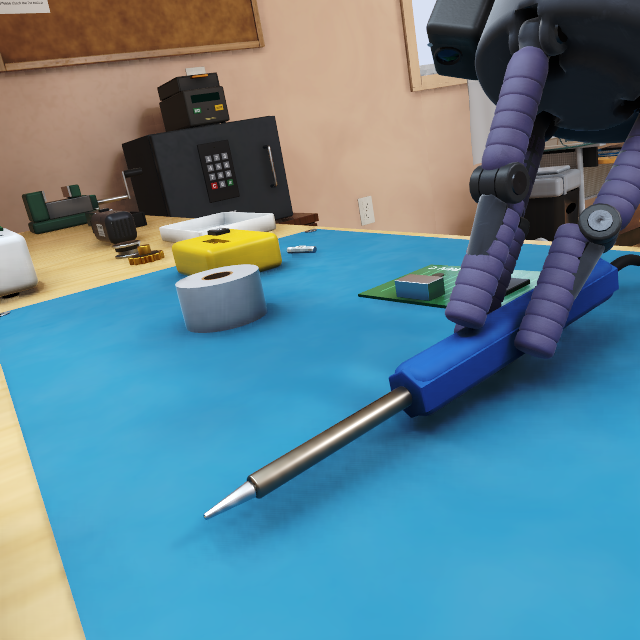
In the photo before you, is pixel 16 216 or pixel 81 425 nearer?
pixel 81 425

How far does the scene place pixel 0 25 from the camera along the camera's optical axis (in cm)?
175.1

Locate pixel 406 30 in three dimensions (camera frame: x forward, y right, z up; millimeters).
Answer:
(2486, 362, 1211)

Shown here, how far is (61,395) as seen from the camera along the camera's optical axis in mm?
293

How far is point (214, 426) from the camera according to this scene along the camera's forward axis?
229 mm

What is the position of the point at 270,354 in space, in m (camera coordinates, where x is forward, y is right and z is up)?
(0.297, -0.025, -0.017)

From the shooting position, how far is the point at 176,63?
2.044 m

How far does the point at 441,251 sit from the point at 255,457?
291 mm

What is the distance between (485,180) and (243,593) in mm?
149

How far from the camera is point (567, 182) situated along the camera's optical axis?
2.273 m

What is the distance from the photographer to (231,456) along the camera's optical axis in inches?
8.05

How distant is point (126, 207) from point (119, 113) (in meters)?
0.307

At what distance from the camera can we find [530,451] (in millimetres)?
176

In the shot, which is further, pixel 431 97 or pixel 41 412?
pixel 431 97

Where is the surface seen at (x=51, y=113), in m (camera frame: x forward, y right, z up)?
(1.871, -0.845, 0.650)

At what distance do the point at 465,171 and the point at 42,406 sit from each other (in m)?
2.763

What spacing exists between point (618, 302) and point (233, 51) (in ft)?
7.022

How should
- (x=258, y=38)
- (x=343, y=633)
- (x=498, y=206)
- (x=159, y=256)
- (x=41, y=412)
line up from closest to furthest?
(x=343, y=633) < (x=498, y=206) < (x=41, y=412) < (x=159, y=256) < (x=258, y=38)

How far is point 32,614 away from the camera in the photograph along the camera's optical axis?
148 mm

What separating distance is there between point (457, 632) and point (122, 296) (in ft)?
1.420

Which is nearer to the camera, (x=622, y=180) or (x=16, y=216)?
(x=622, y=180)

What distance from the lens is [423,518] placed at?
15.5 centimetres

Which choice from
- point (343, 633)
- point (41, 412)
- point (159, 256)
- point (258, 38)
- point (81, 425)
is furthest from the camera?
point (258, 38)
